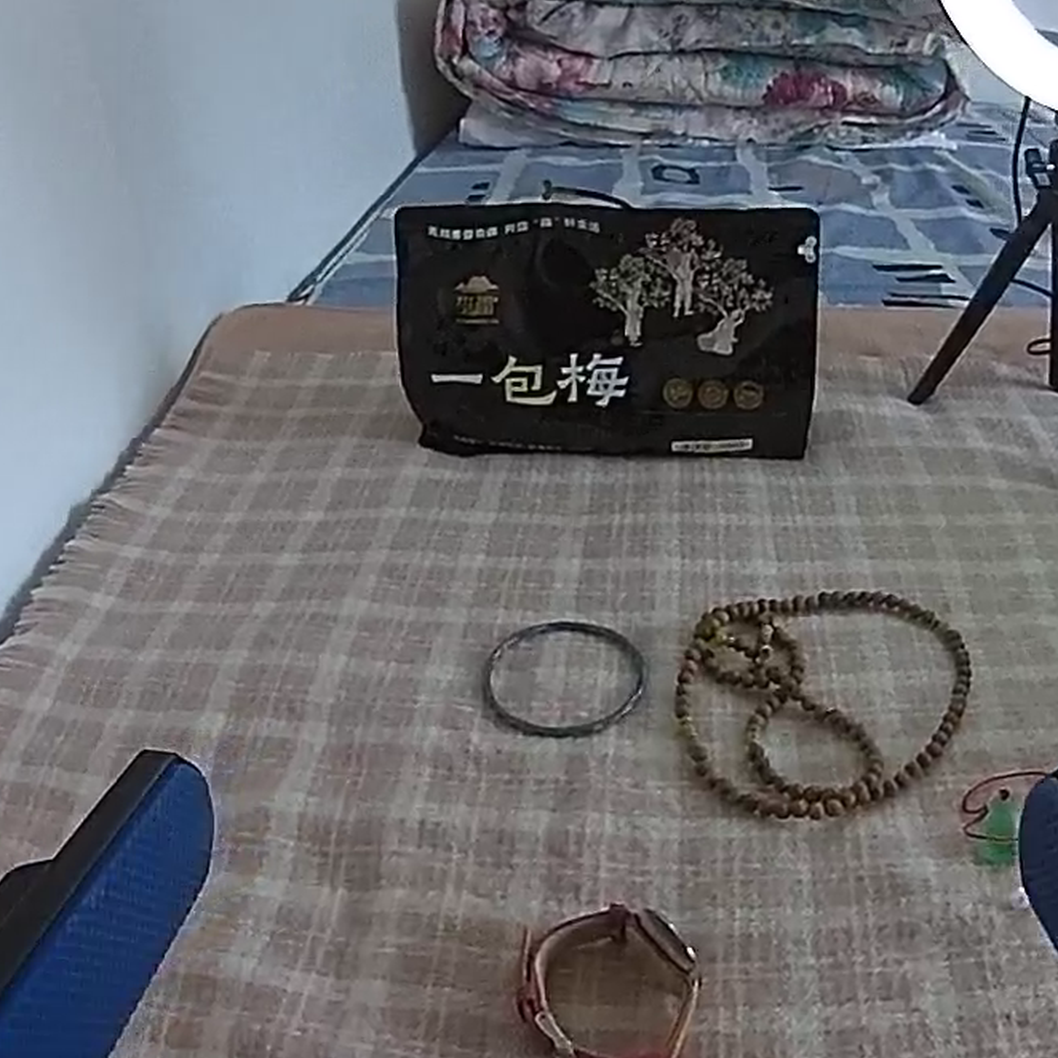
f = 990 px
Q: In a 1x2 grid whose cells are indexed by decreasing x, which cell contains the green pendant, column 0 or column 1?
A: Column 0
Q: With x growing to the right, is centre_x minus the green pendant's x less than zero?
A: Yes
